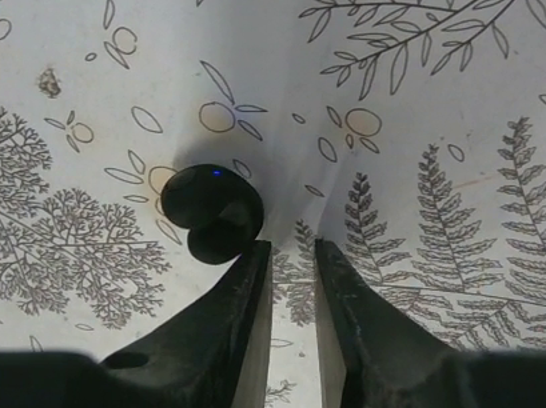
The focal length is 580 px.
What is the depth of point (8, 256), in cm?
17.1
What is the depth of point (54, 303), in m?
0.179
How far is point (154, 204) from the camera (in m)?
0.152
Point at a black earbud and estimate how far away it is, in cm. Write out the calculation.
Position in the image: (212, 212)
Edge pixels: (185, 229), (250, 184)
Apparent size = sqrt((250 - 185)^2 + (229 - 184)^2) = 79 px
Actual size ≈ 2.0 cm
Distance = focal length * actual size / apparent size = 580 * 2.0 / 79 = 14.7 cm
